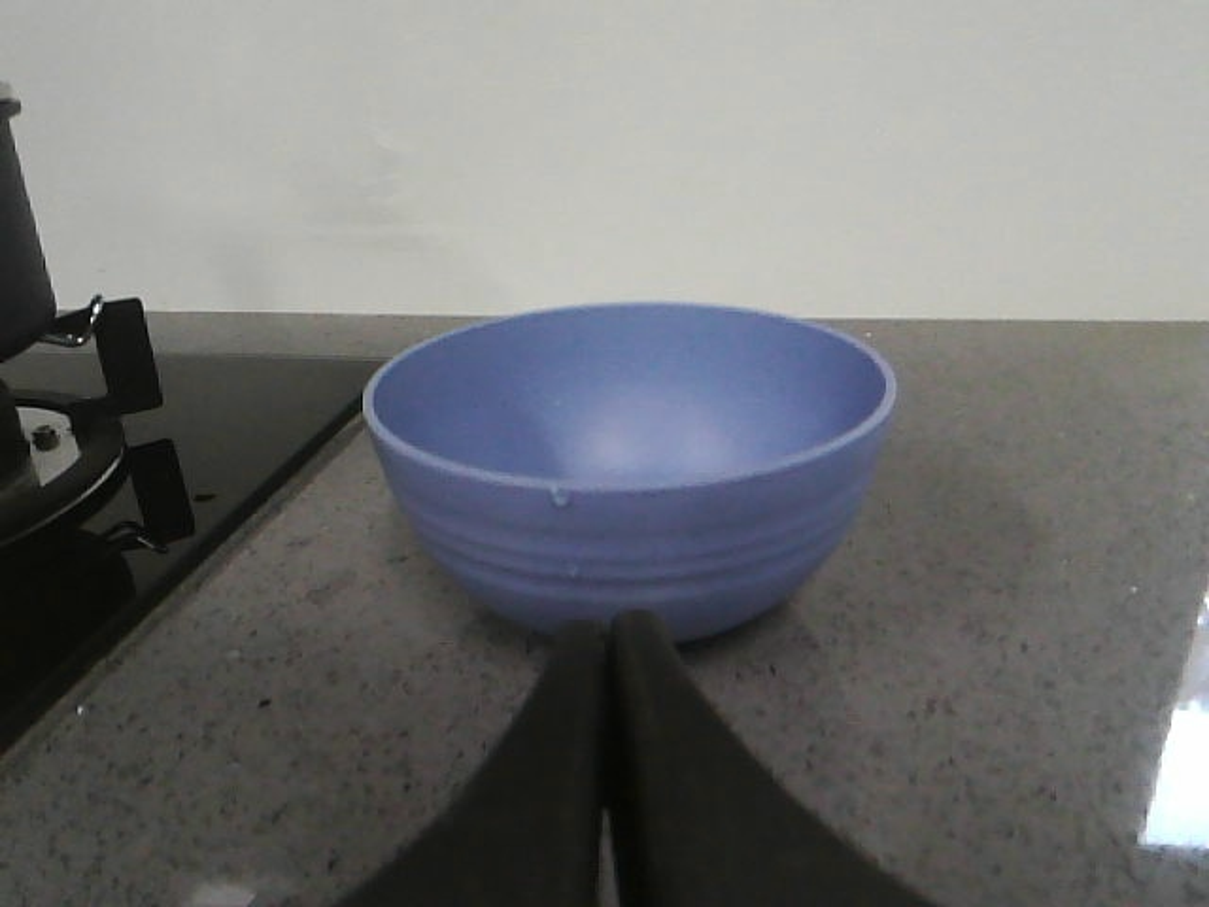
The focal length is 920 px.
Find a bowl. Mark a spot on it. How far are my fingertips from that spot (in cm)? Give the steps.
Where the fingertips would meet: at (617, 685), depth ≈ 11.7 cm
Bowl: at (665, 458), depth ≈ 33.8 cm
Ahead = object depth − fingertip depth = 33.8 − 11.7 = 22.1 cm
Right of the fingertips ≈ 1.9 cm
Down from the fingertips ≈ -2.3 cm
Straight-line distance = √(ahead² + right² + down²) = √(22.1² + 1.9² + (-2.3)²) = 22.3 cm
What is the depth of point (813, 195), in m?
0.522
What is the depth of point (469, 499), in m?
0.209
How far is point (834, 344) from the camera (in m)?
0.288
